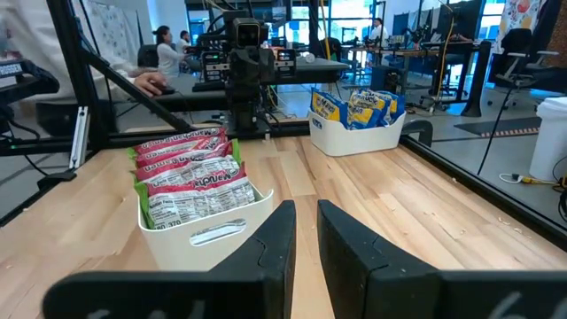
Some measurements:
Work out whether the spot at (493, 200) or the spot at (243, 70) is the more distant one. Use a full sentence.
Out of the spot at (493, 200) and the spot at (243, 70), the one further from the camera is the spot at (243, 70).
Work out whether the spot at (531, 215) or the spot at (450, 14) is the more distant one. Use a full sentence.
Out of the spot at (531, 215) and the spot at (450, 14), the one further from the camera is the spot at (450, 14).
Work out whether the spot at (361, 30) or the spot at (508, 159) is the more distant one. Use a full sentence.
Out of the spot at (361, 30) and the spot at (508, 159), the one further from the camera is the spot at (361, 30).
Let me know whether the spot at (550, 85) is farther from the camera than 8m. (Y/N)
N
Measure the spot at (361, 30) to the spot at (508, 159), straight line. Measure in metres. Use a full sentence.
Going straight from the spot at (361, 30) to the spot at (508, 159) covers 3.12m.
